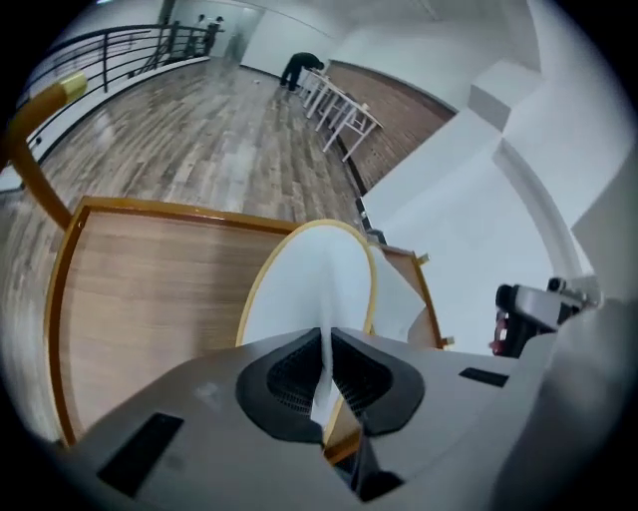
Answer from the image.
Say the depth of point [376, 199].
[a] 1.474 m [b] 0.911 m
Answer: a
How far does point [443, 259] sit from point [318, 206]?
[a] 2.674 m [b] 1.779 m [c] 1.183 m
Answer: c
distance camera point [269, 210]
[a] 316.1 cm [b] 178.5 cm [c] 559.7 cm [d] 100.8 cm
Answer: d
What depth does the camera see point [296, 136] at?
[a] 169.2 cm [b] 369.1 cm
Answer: a
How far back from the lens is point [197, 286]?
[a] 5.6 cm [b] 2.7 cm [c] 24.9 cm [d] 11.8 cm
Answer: d
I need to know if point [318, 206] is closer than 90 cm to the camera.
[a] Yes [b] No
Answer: b
